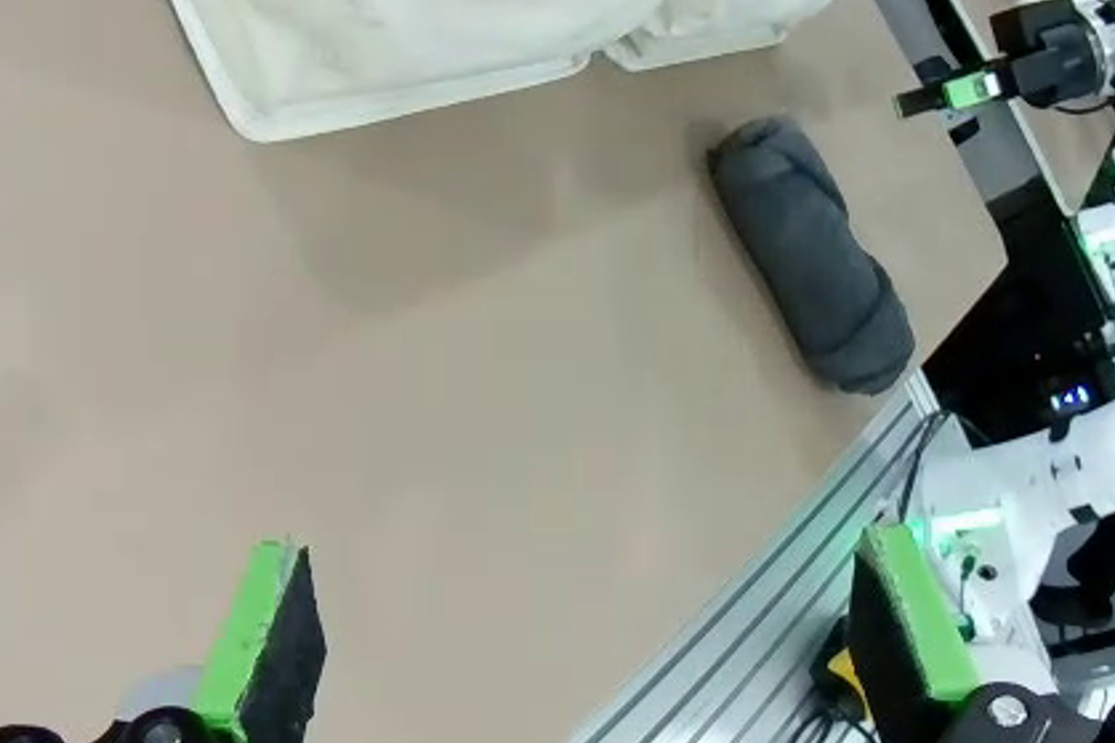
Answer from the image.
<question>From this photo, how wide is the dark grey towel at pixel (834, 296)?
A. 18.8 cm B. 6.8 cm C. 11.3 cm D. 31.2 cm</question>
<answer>B</answer>
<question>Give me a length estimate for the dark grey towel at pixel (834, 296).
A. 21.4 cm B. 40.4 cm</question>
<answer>A</answer>
